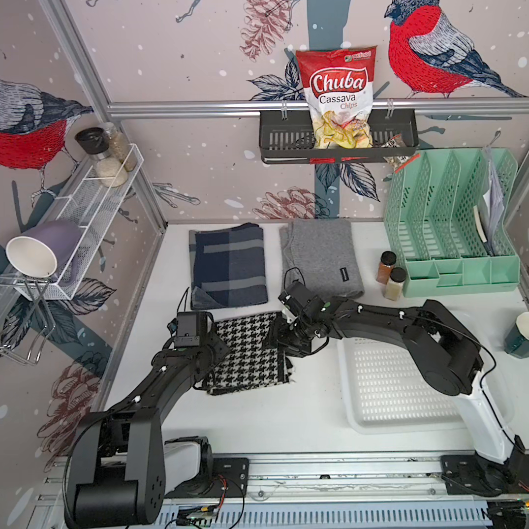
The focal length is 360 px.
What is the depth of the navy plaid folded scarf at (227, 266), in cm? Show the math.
Real span ≈ 23.0 cm
Opposite edges: (189, 269), (265, 264)
Span in the image = √((265 − 189)² + (269 − 264)²) = 76 px
Distance = focal length × real span ÷ span in the image = 360 × 23.0 ÷ 76 = 108.9 cm
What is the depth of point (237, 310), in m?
1.015
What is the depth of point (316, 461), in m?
0.777
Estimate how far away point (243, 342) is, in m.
0.905
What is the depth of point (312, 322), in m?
0.734
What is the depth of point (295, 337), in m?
0.819
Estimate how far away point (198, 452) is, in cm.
65.0
